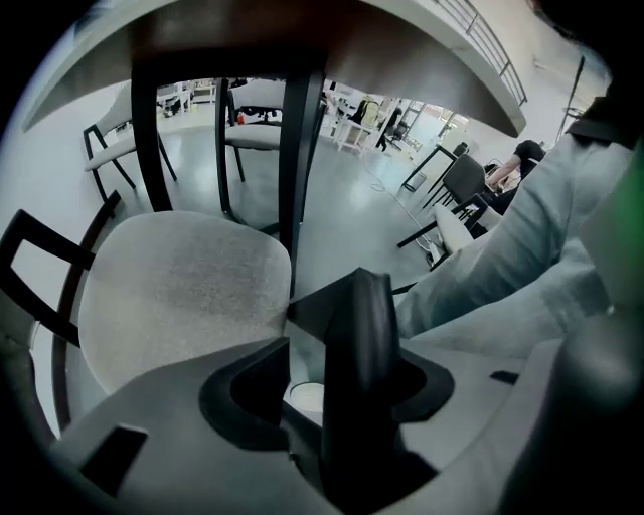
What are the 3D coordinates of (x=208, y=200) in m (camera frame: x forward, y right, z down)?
(0.789, -0.735, -0.375)

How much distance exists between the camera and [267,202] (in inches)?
36.07

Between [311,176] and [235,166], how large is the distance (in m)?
0.66

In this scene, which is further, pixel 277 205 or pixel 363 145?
pixel 363 145

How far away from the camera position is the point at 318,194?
1.15 meters

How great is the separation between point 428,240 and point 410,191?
92.8 cm

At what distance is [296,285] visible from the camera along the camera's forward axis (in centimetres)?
70.5

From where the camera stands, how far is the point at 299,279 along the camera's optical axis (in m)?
0.73

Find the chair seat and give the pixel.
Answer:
(181,293)

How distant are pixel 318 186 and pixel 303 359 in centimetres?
121.8

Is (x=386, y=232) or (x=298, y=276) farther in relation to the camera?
(x=386, y=232)

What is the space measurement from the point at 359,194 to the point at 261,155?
1.02 meters

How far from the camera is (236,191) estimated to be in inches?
35.29

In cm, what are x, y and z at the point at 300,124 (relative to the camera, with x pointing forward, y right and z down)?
(17.7, -3.6, -19.9)

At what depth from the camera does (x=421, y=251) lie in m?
1.16

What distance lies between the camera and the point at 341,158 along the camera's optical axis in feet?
5.62

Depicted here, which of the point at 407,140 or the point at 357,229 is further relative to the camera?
the point at 407,140

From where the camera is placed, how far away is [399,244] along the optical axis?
3.527ft
